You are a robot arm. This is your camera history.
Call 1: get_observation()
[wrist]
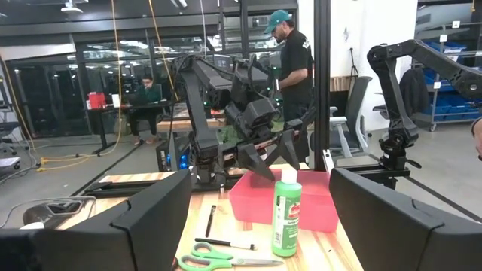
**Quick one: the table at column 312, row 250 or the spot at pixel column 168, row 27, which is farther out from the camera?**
spot at pixel column 168, row 27

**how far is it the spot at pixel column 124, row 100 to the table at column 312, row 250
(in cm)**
469

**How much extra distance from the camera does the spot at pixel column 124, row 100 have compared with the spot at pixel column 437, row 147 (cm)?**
89

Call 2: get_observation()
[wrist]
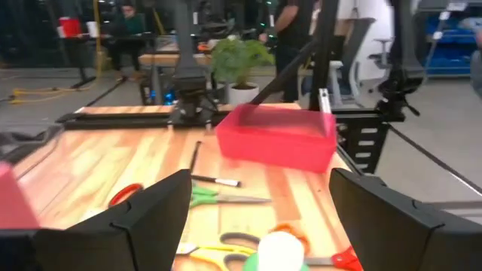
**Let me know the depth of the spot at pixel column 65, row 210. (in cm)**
41

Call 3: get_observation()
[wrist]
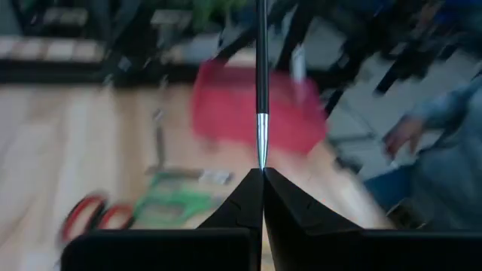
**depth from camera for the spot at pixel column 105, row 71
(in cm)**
50

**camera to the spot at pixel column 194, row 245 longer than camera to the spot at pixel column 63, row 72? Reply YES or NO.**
NO

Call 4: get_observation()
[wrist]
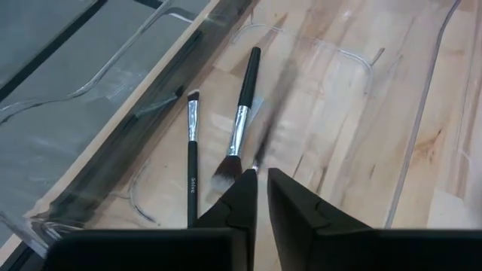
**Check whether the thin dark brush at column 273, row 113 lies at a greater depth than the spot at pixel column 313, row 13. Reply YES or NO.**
NO

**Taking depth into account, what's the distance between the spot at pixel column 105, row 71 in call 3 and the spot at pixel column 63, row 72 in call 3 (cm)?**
8

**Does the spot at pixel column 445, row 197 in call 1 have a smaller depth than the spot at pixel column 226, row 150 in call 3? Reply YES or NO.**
NO

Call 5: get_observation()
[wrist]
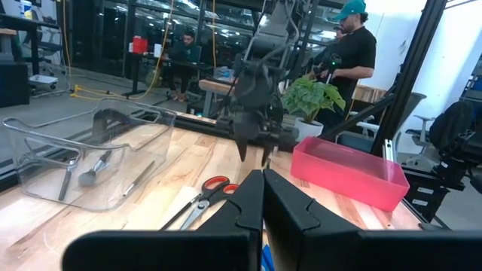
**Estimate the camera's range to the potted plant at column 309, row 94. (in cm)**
79

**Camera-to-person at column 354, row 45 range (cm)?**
192

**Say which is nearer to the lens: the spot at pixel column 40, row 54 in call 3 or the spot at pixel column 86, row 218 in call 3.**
spot at pixel column 86, row 218 in call 3

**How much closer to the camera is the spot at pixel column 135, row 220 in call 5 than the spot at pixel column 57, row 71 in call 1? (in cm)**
409

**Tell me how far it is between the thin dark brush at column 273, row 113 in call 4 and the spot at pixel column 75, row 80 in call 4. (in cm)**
152

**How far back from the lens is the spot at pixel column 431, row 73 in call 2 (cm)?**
411

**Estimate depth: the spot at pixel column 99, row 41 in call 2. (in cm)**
390

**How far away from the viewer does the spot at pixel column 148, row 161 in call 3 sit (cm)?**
39

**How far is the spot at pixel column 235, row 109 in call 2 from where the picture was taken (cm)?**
65

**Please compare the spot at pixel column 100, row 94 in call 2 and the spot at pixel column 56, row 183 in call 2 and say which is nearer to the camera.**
spot at pixel column 56, row 183 in call 2

